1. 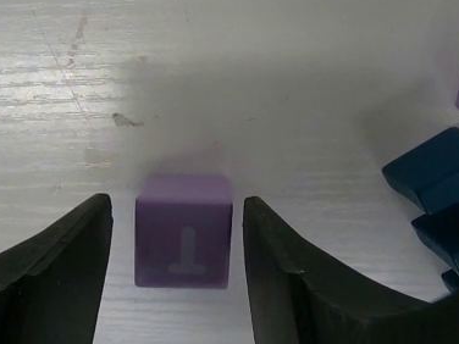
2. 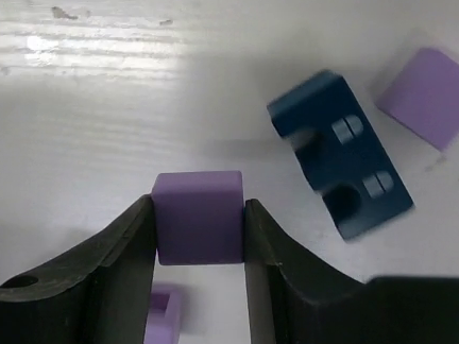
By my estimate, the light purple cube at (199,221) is 14.0 centimeters from the camera.
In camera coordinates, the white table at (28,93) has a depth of 17.8 centimeters.
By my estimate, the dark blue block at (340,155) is 15.3 centimeters from the camera.
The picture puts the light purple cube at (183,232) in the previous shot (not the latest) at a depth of 13.7 centimeters.
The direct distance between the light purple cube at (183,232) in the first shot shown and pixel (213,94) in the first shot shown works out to 5.3 centimeters.
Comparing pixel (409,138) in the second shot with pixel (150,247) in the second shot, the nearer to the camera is pixel (150,247) in the second shot.
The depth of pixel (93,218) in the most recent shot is 19.7 centimeters.
